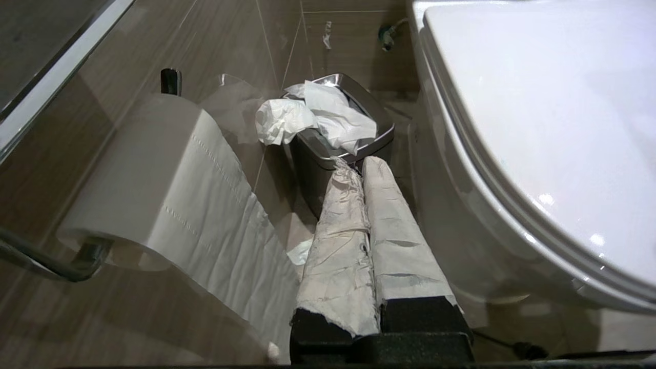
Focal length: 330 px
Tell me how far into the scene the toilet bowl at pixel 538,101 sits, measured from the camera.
0.423 m
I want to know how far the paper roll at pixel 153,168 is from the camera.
0.197 m
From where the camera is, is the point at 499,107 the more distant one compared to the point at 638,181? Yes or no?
yes
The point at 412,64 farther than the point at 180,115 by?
0.821 m
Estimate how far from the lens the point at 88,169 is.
0.250 m
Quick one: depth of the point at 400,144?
1.018 m
